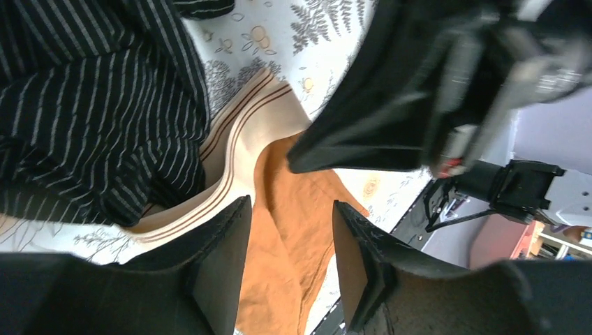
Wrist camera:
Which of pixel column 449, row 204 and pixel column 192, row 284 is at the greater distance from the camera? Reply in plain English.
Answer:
Of the two, pixel column 449, row 204 and pixel column 192, row 284, the farther is pixel column 449, row 204.
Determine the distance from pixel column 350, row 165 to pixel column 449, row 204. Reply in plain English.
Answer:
The distance separating pixel column 350, row 165 and pixel column 449, row 204 is roughly 428 millimetres.
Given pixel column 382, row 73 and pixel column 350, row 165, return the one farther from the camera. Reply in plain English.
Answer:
Ranking pixel column 382, row 73 and pixel column 350, row 165 by depth, the farther comes out as pixel column 350, row 165.
